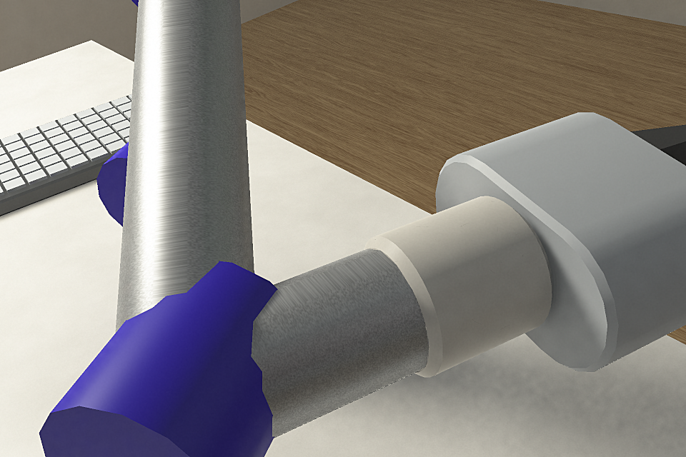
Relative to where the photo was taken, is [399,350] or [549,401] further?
[549,401]

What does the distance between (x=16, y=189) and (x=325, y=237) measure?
0.946 feet

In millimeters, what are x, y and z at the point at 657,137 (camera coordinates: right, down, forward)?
(125, -36, 302)

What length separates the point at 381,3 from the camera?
3.716 metres

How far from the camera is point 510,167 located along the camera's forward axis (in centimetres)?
26.1

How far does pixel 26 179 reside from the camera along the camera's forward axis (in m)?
0.672

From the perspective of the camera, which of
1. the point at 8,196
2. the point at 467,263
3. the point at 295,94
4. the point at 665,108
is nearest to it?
the point at 467,263

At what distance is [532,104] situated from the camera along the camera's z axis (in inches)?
104.94

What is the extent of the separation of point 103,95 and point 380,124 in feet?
6.173

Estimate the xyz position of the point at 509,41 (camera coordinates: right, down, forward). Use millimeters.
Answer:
(689, -778, 3154)

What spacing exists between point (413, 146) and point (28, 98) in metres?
1.761

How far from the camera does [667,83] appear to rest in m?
2.679

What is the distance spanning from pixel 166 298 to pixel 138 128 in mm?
74

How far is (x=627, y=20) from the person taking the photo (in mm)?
3187

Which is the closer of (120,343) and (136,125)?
(120,343)

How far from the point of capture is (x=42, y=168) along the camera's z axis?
690 mm

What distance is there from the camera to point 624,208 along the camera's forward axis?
24.2 centimetres

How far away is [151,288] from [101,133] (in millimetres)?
550

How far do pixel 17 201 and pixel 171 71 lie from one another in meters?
0.444

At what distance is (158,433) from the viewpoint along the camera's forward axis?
0.181 m

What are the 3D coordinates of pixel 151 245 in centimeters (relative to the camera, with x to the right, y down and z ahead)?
(-5.8, 0.5, 23.0)

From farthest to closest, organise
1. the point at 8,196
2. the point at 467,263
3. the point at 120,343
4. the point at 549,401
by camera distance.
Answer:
1. the point at 8,196
2. the point at 549,401
3. the point at 467,263
4. the point at 120,343
